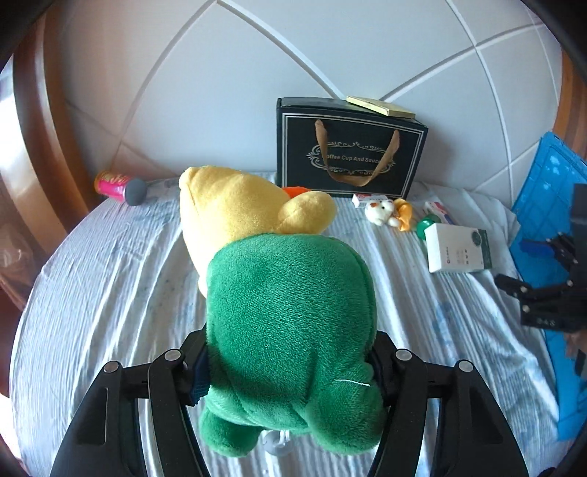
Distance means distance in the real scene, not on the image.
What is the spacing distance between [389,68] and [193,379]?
56.8cm

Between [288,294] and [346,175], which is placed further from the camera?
[346,175]

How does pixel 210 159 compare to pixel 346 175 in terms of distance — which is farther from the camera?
pixel 210 159

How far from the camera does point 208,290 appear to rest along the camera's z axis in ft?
0.31

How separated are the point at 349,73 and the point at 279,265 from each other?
478 millimetres

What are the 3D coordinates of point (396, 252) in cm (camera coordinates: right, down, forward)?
(17.8, 0.3, 34.9)

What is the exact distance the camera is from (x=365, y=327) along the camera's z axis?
0.260ft

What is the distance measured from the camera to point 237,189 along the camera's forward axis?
109 mm

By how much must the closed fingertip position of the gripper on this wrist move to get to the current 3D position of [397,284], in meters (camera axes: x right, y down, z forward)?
(0.159, 0.015, 0.176)

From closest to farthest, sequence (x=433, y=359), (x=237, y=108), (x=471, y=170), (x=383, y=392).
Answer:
(x=383, y=392)
(x=433, y=359)
(x=237, y=108)
(x=471, y=170)

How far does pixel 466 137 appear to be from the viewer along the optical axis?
1.379ft

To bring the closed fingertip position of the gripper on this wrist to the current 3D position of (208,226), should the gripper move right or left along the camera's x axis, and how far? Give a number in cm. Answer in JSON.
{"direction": "left", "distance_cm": 4.0}

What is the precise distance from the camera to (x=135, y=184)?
0.41 m

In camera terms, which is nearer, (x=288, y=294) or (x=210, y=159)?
(x=288, y=294)

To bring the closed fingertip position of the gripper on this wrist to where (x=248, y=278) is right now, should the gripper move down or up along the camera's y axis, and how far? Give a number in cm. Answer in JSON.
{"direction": "up", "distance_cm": 2.4}

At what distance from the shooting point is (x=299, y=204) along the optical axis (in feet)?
0.34

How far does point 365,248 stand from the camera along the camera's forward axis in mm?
354

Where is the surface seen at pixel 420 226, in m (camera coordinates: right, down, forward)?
(0.237, -0.043, 0.362)

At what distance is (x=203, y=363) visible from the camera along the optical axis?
77 millimetres

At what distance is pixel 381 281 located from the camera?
12.18 inches

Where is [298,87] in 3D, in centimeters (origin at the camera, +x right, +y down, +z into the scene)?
(1.7, -33.9, 38.2)

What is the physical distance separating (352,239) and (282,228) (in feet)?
0.94

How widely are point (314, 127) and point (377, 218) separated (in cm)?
18.9

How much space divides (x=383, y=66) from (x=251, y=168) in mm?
399

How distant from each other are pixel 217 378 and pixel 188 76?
53.4cm

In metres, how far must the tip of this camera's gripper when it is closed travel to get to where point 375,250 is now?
0.26

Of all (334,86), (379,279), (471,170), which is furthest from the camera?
(471,170)
